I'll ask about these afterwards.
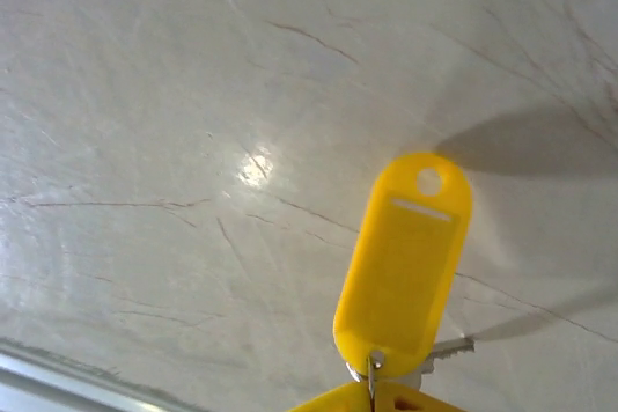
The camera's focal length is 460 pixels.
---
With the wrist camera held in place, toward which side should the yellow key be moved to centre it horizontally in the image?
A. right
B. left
B
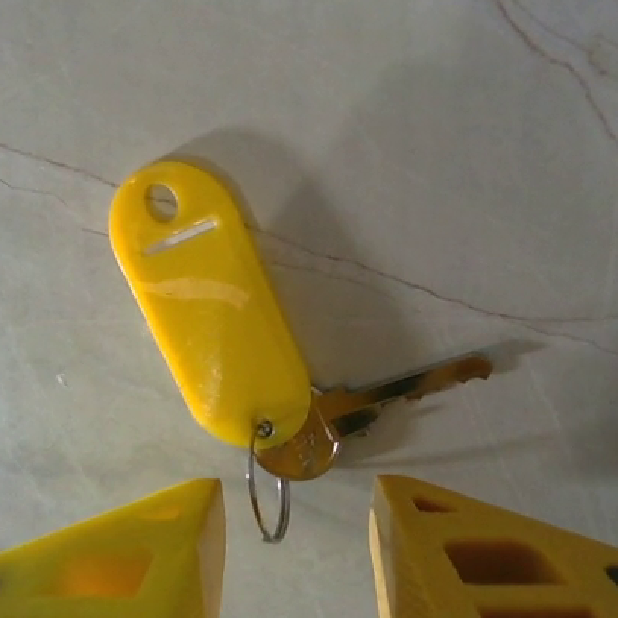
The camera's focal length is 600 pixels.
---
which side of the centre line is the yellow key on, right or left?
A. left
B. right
A
